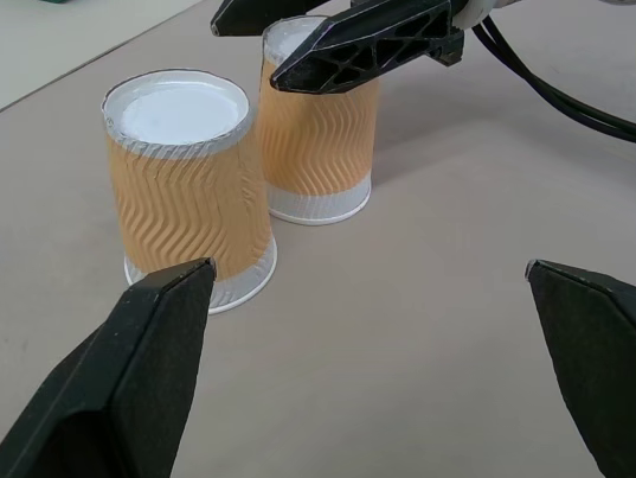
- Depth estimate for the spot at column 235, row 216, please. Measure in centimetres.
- 20.0 cm.
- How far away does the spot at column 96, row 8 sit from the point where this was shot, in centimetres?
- 43.3 cm.
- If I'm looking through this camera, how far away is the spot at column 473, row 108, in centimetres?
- 34.7 cm.
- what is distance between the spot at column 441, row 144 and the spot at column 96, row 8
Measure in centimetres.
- 34.2 cm.
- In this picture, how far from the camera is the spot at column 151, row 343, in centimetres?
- 6.8 cm.
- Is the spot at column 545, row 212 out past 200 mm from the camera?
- Yep.
